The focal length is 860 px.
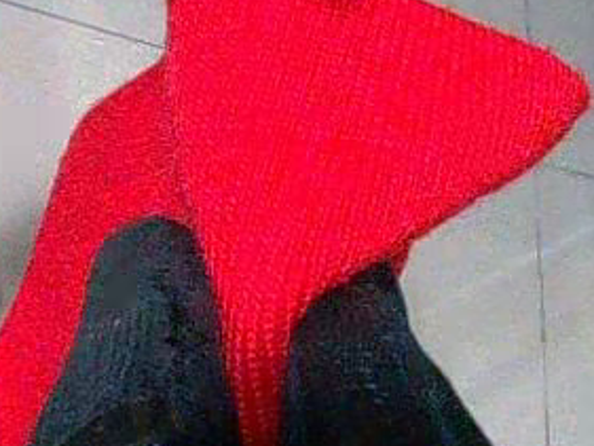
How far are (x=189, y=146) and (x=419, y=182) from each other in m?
0.02

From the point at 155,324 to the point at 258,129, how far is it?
0.02 m

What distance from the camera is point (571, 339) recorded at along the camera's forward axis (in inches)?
41.96

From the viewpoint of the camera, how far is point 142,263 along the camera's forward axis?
7.0 cm

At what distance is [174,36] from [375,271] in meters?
0.03

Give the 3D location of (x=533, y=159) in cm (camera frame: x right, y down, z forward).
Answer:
(2.3, -0.6, 8.8)

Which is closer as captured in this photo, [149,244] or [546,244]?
[149,244]

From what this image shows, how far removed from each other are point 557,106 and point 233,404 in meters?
0.05

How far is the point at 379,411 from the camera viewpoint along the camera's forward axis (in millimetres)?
61

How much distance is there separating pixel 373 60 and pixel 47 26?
0.96m

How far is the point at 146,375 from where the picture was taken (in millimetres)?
59

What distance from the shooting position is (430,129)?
8.4 centimetres

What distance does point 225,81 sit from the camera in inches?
3.24

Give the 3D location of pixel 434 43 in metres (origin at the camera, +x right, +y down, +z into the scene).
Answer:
(0.014, -0.019, 0.090)

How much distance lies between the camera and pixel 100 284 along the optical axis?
0.07 metres

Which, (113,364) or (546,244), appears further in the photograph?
(546,244)

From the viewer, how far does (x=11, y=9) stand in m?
0.97

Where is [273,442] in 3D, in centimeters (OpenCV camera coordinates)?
(-0.2, 1.7, 6.6)

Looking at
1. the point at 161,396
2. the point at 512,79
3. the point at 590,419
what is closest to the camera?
the point at 161,396

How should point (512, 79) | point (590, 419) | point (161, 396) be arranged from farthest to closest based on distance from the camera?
point (590, 419)
point (512, 79)
point (161, 396)

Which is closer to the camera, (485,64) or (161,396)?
(161,396)

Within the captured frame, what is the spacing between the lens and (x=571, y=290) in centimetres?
109.4
